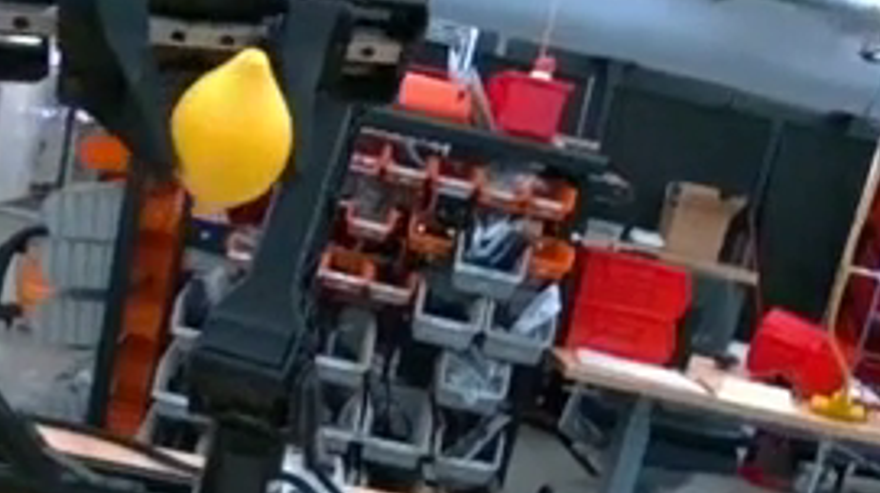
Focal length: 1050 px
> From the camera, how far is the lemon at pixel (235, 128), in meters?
It's roughly 0.359 meters from the lens.
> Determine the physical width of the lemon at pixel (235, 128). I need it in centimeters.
About 4.2 centimeters, judging by the image.
